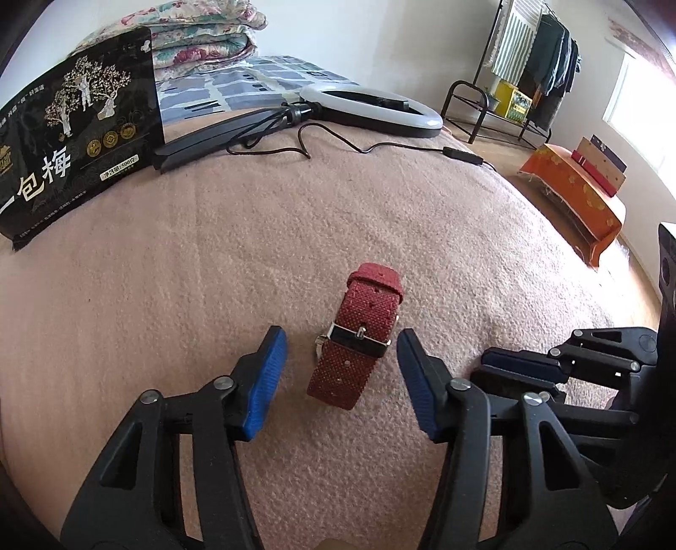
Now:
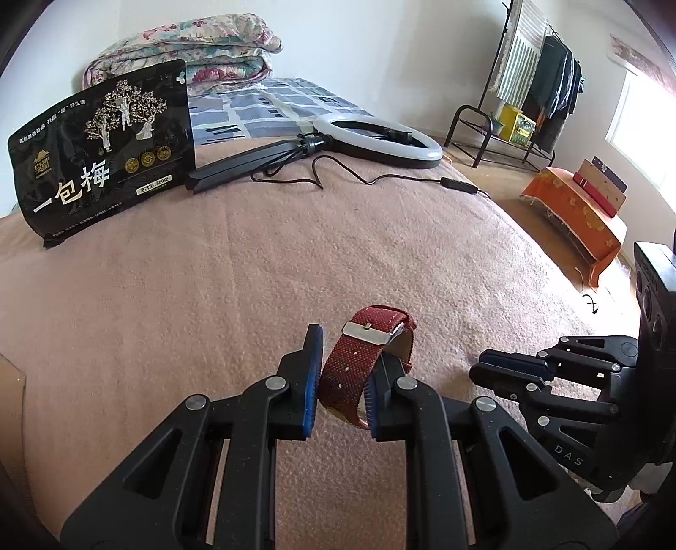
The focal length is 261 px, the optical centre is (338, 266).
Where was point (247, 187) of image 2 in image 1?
[222, 161]
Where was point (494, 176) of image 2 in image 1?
[490, 152]
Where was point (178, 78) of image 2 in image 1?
[142, 48]
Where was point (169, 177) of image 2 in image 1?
[136, 157]
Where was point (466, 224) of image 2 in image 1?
[475, 197]
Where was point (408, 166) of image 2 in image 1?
[406, 135]
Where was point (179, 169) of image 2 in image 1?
[147, 147]
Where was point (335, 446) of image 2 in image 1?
[333, 485]
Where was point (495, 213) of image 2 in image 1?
[503, 186]
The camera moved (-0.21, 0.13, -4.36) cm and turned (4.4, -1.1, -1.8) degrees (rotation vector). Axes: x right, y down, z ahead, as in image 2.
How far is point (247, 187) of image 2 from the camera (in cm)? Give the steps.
In image 1: (222, 161)
Lens distortion: too large to triangulate
Depth by eye: about 27.5 cm
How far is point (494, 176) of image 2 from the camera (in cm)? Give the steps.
In image 1: (490, 152)
Lens distortion: too large to triangulate
Depth by eye: about 151.3 cm
